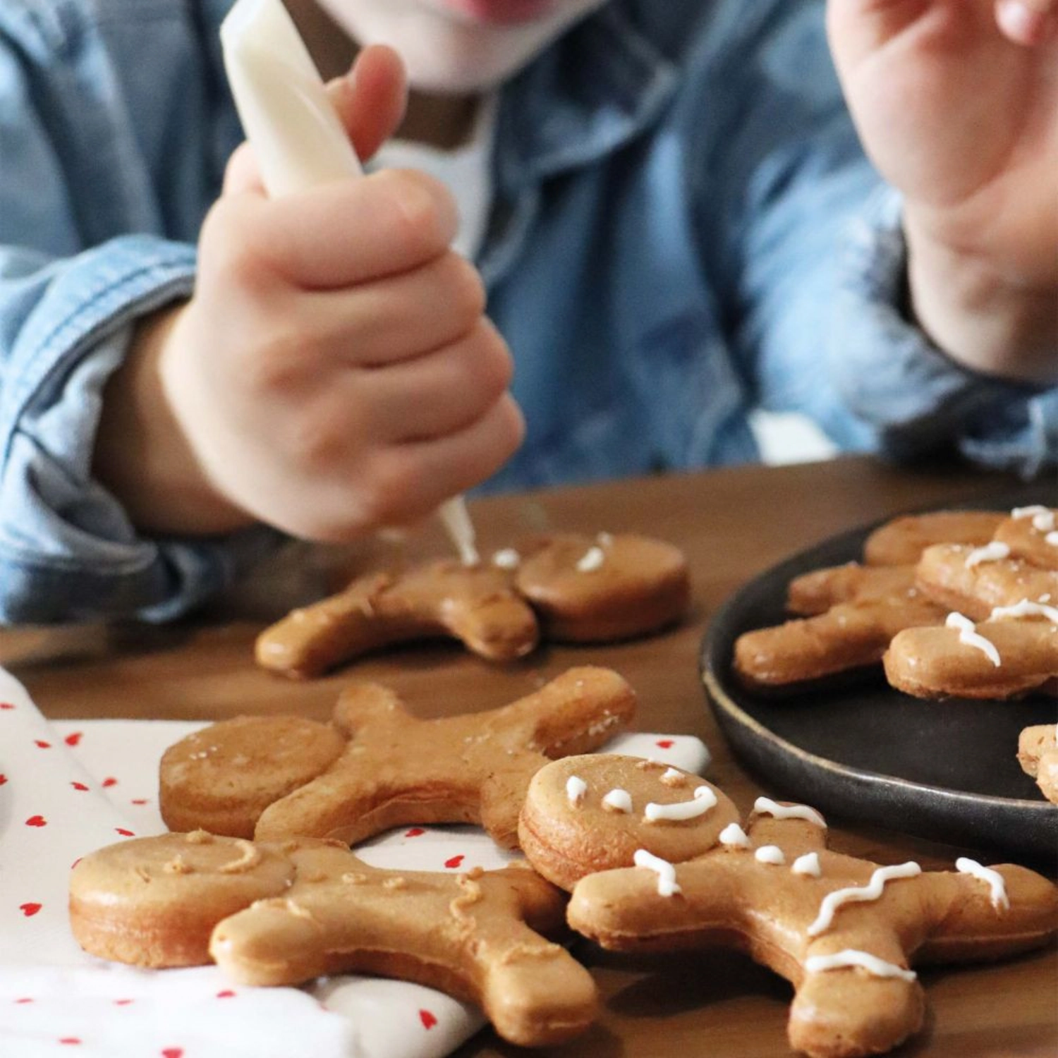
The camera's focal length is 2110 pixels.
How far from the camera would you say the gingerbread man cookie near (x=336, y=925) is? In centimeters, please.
It's roughly 44.0 cm from the lens.
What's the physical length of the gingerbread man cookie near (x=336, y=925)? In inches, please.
I make the gingerbread man cookie near (x=336, y=925) about 4.3 in.
